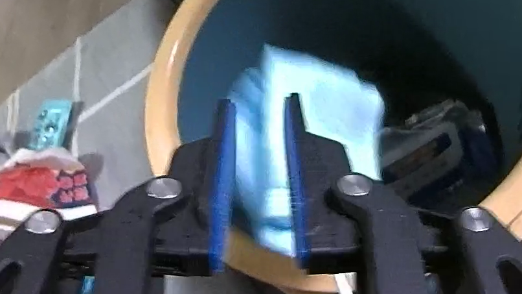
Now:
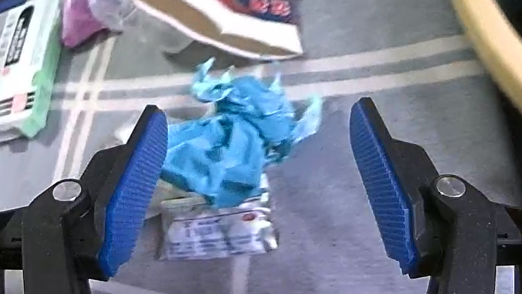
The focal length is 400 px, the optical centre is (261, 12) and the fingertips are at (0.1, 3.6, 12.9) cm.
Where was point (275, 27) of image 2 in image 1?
[80, 210]
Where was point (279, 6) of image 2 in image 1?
[80, 193]
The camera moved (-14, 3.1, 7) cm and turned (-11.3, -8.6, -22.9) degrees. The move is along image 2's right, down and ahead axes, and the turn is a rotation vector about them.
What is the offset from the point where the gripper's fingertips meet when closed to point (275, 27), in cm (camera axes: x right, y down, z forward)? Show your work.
Match in image 1: (80, 210)
Lens distortion: too large to triangulate
Estimated depth ≈ 21.9 cm
Right of the camera = (x - centre x) × depth / focal length = (275 - 261) × 21.9 / 400 = 0.8 cm
Down from the camera = (y - centre y) × depth / focal length = (27 - 12) × 21.9 / 400 = 0.8 cm
Offset = (right, down, depth) - fingertips = (0.8, 0.8, 21.9) - (0.1, 3.6, 12.9) = (0.7, -2.8, 9.0) cm
Would the fingertips close on that exact spot? no
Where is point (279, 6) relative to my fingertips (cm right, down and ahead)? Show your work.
Match in image 1: (80, 193)
Lens distortion: too large to triangulate
Estimated depth ≈ 23.0 cm
Right of the camera = (x - centre x) × depth / focal length = (279 - 261) × 23.0 / 400 = 1.0 cm
Down from the camera = (y - centre y) × depth / focal length = (6 - 12) × 23.0 / 400 = -0.3 cm
Offset = (right, down, depth) - fingertips = (1.0, -0.3, 23.0) - (0.1, 3.6, 12.9) = (0.9, -3.9, 10.1) cm
Would the fingertips close on that exact spot? no
